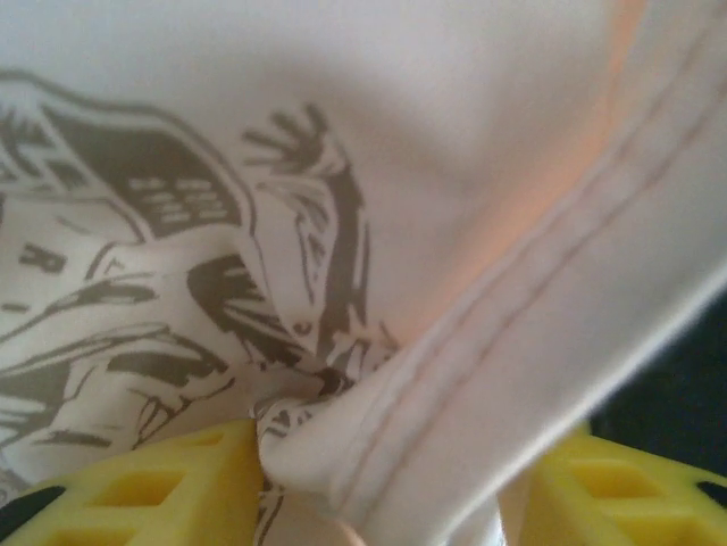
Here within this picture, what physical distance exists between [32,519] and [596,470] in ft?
0.26

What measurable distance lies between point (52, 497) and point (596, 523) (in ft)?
0.24

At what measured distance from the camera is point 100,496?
0.06m

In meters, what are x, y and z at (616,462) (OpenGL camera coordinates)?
(0.039, -0.030, -0.069)

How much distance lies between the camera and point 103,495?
0.06 metres

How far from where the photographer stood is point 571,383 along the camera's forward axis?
0.209 ft

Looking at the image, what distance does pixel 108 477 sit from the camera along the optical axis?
67 mm

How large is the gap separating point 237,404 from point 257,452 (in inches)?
0.68

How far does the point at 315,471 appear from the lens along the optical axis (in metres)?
0.07

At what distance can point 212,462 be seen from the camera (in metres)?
0.07

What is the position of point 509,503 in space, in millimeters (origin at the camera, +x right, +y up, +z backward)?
(25, -41, -79)

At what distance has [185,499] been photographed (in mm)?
61

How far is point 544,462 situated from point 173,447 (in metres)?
0.06

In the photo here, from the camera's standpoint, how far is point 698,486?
0.06m

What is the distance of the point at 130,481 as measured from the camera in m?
0.07

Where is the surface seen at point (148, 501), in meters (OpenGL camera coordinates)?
(-0.036, -0.037, -0.072)
